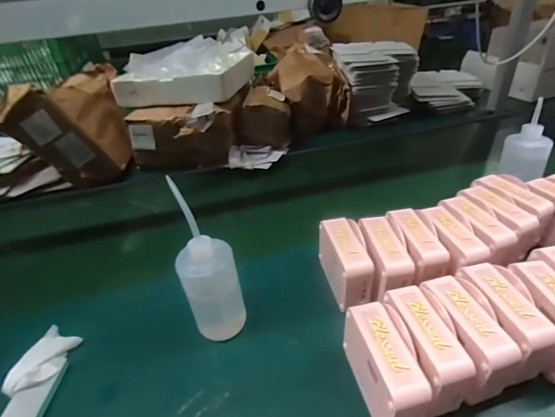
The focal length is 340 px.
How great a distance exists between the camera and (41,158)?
32.82 inches

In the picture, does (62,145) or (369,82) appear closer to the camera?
(62,145)

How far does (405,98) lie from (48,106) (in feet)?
3.279

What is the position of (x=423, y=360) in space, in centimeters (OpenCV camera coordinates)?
(15.9, 16.5, 36.9)

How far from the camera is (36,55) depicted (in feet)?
4.241

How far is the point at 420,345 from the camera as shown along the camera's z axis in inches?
14.78

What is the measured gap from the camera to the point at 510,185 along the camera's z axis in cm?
58.4

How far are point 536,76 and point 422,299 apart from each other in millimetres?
1068

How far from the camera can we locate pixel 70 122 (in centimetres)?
80.9

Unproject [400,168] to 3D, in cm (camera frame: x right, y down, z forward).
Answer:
(37.1, -12.1, 102.7)

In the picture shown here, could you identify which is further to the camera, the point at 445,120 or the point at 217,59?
the point at 445,120

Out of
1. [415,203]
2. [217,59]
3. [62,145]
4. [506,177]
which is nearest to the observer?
[506,177]

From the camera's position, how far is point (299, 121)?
39.85 inches

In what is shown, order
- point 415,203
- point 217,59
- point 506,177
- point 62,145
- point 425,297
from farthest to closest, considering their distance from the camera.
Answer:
1. point 415,203
2. point 217,59
3. point 62,145
4. point 506,177
5. point 425,297

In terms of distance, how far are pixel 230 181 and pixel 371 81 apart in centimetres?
51.6

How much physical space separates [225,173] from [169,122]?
19.3 centimetres

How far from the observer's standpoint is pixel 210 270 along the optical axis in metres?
0.451

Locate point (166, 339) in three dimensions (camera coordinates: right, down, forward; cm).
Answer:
(-22.5, 26.5, 69.6)

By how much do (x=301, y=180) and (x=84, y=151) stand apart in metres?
0.564

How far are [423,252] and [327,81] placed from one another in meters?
0.682

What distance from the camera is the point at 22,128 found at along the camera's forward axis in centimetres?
76.7

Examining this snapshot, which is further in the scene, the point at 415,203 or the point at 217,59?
the point at 415,203

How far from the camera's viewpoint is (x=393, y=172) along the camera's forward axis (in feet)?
3.381
